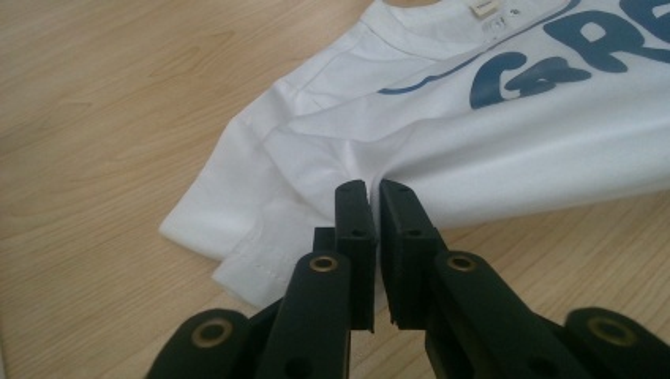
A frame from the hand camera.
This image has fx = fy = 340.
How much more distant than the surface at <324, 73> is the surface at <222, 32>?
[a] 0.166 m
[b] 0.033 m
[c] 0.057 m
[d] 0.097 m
b
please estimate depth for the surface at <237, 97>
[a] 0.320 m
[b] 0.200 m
b
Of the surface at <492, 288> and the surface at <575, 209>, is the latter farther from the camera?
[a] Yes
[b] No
a
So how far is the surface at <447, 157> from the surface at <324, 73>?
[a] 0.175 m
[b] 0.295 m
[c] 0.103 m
c
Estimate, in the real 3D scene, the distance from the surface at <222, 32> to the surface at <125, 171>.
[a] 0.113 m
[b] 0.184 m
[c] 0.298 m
a
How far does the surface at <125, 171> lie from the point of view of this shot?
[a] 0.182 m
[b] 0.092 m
a
